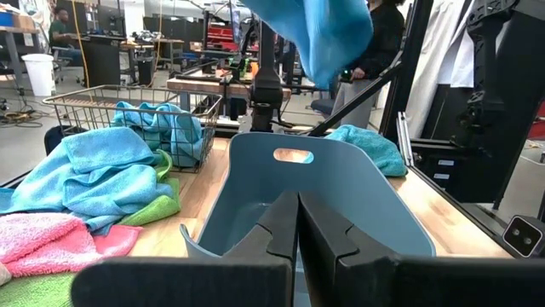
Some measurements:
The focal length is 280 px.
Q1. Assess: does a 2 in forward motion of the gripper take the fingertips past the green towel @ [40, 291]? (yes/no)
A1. No.

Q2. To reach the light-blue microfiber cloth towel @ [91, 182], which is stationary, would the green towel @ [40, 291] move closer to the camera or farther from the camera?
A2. farther

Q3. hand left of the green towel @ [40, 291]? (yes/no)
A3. No.

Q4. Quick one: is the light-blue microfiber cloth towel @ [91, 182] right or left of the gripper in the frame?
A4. left

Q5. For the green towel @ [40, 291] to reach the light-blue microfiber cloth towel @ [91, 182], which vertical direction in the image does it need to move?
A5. up

